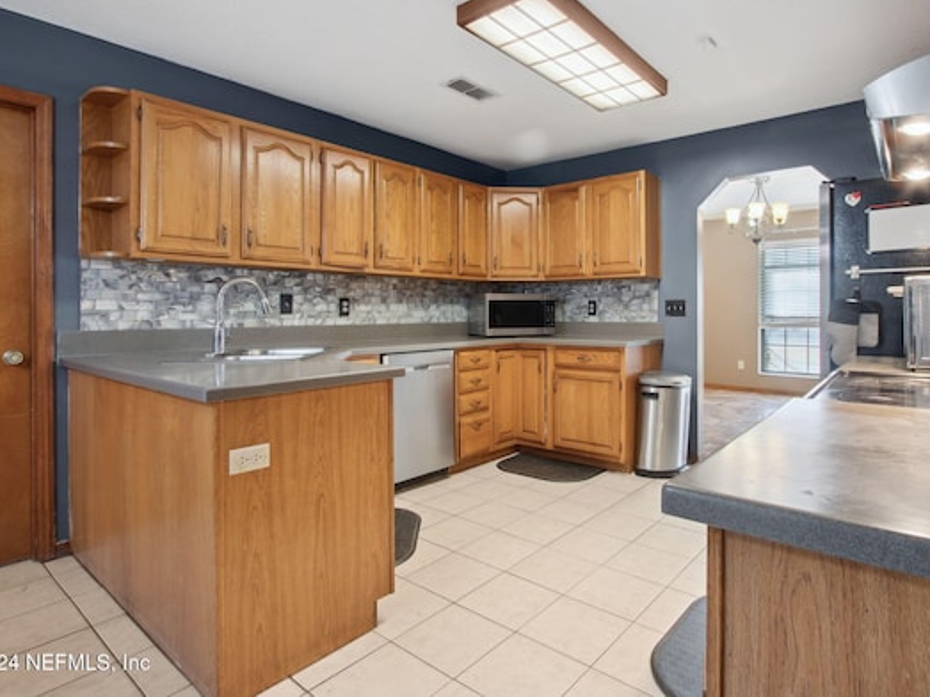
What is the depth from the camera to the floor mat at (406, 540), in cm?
265.6
